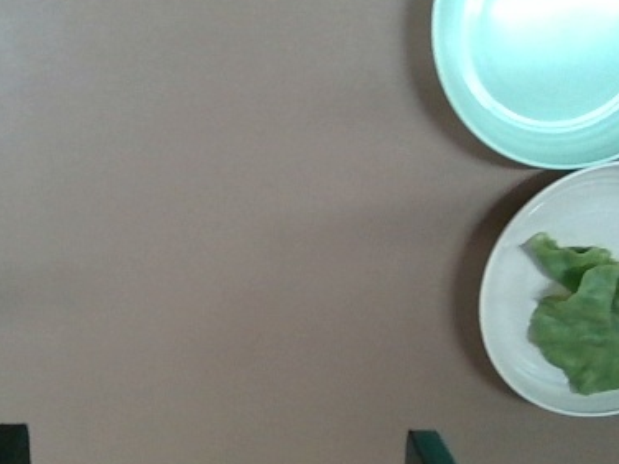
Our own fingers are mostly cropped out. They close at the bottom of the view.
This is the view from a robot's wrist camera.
<question>How far is the lettuce seen at column 598, row 324 displaced sideways from the gripper fingers, in mm? Answer in a sentence.</question>
<answer>The sideways correction needed to align the end effector with the lettuce seen at column 598, row 324 is 264 mm to the right.</answer>
<question>Tell me how far into the scene the lettuce seen at column 598, row 324 sits, measured from the camera. I need it in mm. Answer in a sentence.</question>
<answer>The lettuce seen at column 598, row 324 sits 474 mm from the camera.</answer>
